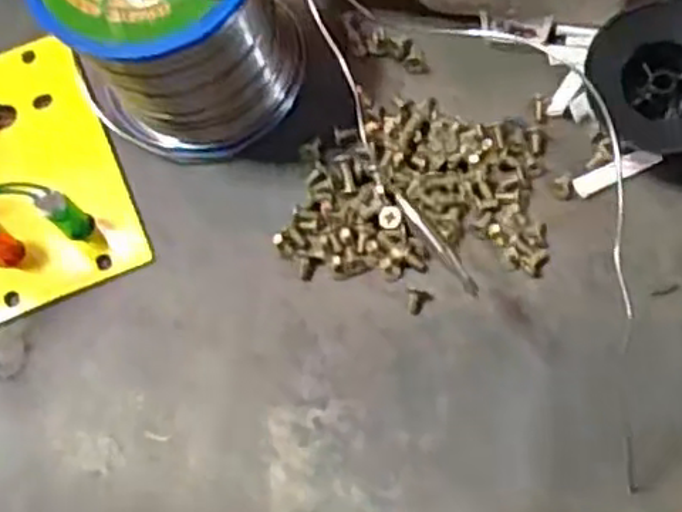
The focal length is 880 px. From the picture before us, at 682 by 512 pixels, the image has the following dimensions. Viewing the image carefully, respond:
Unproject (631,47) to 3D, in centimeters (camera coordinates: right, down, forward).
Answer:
(9.2, -6.6, 27.1)

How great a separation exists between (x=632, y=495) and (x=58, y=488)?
167 millimetres

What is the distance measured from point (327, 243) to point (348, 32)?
3.10 inches

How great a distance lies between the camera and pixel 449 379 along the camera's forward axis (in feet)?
0.88

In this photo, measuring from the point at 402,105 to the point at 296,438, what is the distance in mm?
115

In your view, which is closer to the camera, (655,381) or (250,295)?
(655,381)

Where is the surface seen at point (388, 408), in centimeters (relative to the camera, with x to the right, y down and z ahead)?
(1.5, 4.7, 26.6)

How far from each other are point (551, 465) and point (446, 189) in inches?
3.68

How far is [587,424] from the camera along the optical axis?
0.25 meters

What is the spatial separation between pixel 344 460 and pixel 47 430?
0.295ft

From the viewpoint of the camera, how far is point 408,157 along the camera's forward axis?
0.29 meters

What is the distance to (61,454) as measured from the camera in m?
0.27

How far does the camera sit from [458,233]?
0.28 m

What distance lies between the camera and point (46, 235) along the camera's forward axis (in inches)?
12.11

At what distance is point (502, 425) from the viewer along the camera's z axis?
258 mm

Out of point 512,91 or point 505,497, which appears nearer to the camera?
point 505,497

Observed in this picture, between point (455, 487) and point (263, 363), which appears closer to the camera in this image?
point (455, 487)

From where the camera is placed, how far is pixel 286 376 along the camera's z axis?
274 mm

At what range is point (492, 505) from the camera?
0.816ft

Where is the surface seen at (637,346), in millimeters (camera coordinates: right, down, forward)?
(91, 28, 259)

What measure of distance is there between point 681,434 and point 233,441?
13.4cm
